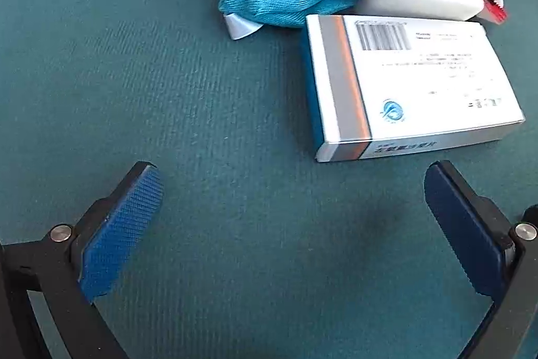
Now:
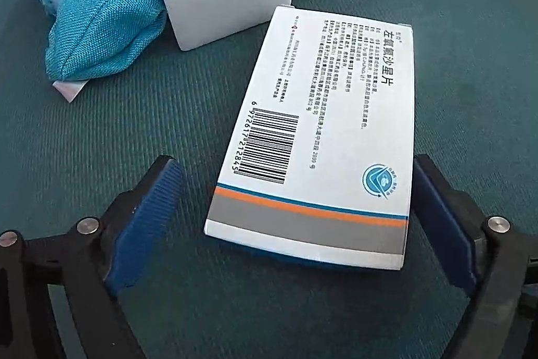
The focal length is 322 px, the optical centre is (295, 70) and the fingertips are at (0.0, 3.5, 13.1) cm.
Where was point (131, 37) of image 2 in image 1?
[318, 0]
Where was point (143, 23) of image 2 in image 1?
out of view
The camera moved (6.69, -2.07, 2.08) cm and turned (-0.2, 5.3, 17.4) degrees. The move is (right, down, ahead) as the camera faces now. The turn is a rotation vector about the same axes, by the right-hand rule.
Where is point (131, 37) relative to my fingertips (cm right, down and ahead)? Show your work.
Same point in image 1: (318, 0)
Lens distortion: too large to triangulate
Depth ≈ 13.9 cm
Right of the camera ≈ -7.8 cm
Down from the camera ≈ -1.6 cm
From the fingertips = (right, down, depth) − fingertips = (-7.8, -1.6, 13.9) − (0.0, 3.5, 13.1) = (-7.8, -5.1, 0.8) cm
If I closed now, would that point be between the fingertips? no
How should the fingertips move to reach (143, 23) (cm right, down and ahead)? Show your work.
Same point in image 1: out of view, so can't triangulate
Depth ≈ 13.6 cm
Right of the camera ≈ -7.0 cm
Down from the camera ≈ -2.2 cm
From the fingertips = (right, down, depth) − fingertips = (-7.0, -2.2, 13.6) − (0.0, 3.5, 13.1) = (-7.0, -5.7, 0.5) cm
If I closed now, would that point be between the fingertips? no
